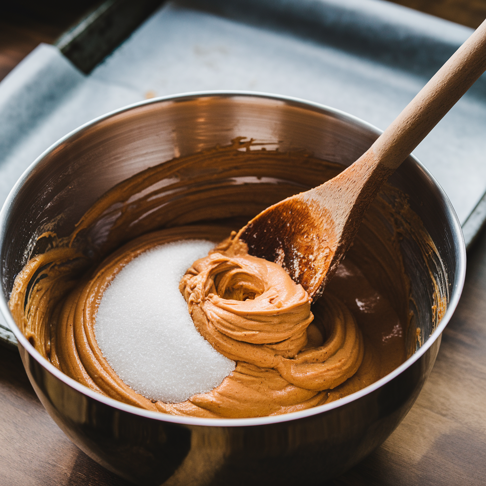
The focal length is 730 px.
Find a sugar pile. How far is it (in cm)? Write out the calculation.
Position in the image: (158, 327)
Endpoints: (144, 253), (173, 402)
Span in the image = √((173 - 144)² + (402 - 253)²) = 152 px
Real span ≈ 6.9 cm
Depth = focal length × real span / span in the image = 730 × 6.9 / 152 = 33.1 cm
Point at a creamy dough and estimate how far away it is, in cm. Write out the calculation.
Position in the image: (225, 285)
Endpoints: (23, 267), (441, 311)
Span in the image = √((441 - 23)² + (311 - 267)²) = 420 px
Real span ≈ 19.9 cm
Depth = focal length × real span / span in the image = 730 × 19.9 / 420 = 34.6 cm
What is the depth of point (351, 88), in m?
0.45
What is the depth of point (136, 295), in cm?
34.9
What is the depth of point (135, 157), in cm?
35.9
